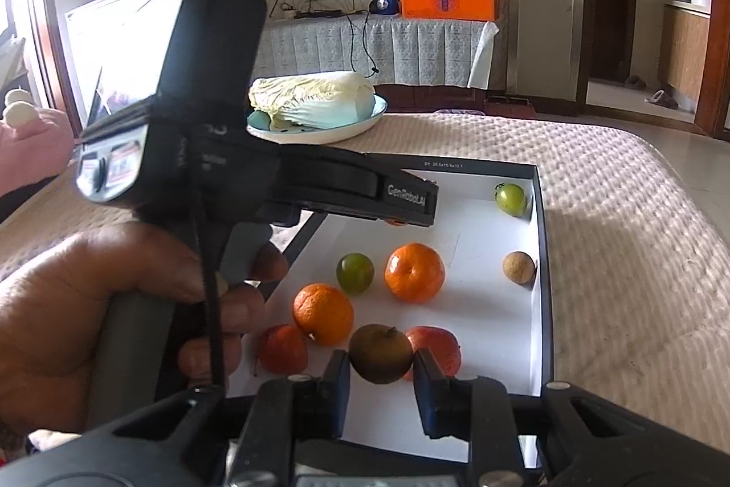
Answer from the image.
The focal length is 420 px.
- breadth of the green fruit at (354,270): 26 mm.
- the smaller orange at (414,272) physical width: 39 mm.
- sensor-to-green fruit at (354,270) distance: 291 mm.
- distance from the smaller orange at (414,272) to the green fruit at (354,270): 45 mm.
- viewer distance to the smaller orange at (414,272): 271 mm.
